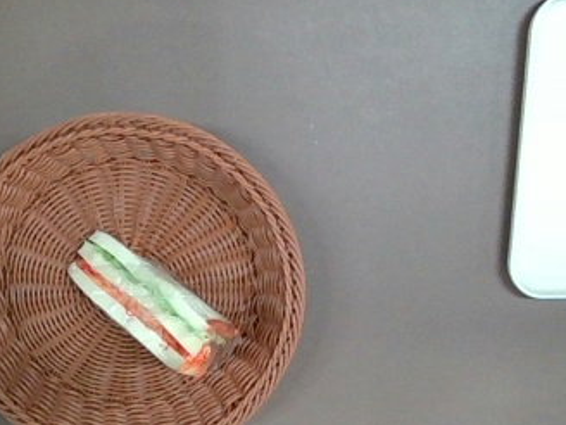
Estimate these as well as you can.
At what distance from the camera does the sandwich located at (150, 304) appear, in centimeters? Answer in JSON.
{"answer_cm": 50.5}

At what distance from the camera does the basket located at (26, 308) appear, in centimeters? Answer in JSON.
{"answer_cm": 58.6}

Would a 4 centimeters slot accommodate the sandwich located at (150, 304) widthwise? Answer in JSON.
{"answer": false}

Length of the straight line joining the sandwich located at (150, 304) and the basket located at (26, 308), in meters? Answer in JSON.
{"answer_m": 0.142}

